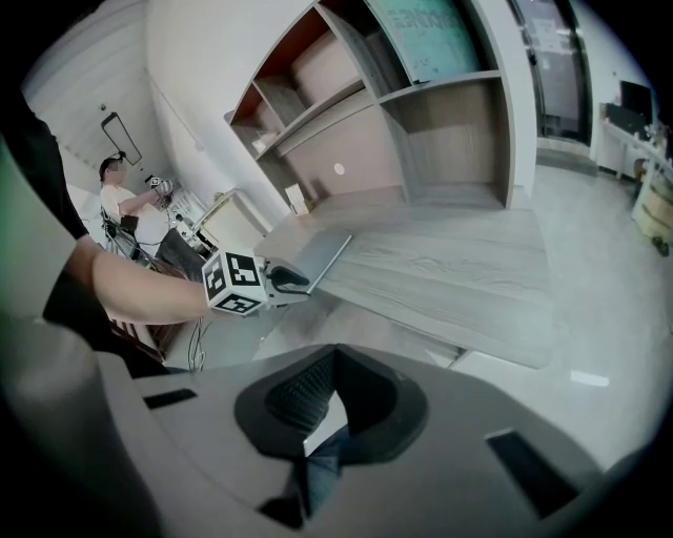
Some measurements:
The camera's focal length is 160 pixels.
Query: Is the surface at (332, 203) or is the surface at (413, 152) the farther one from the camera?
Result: The surface at (332, 203).
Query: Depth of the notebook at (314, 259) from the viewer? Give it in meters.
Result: Approximately 0.442 metres.
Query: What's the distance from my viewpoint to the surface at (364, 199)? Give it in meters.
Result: Approximately 0.561 metres.
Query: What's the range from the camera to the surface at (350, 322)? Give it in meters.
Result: Approximately 1.087 metres.
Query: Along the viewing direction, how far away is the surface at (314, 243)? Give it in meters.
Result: Approximately 0.500 metres.
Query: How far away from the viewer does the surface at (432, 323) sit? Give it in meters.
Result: Approximately 0.208 metres.
